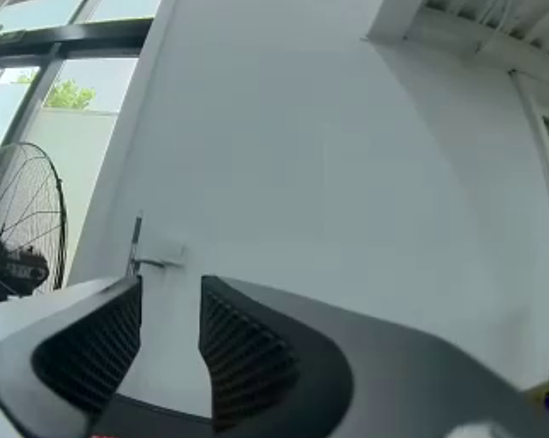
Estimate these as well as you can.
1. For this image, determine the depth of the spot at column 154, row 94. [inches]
37.5 inches
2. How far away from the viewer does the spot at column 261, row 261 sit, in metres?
0.925 metres
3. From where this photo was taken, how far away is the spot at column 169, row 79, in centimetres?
97.7 centimetres
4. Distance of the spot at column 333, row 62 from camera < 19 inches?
no
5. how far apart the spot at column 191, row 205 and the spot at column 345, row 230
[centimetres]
56.1 centimetres
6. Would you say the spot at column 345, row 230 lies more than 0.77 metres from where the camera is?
yes
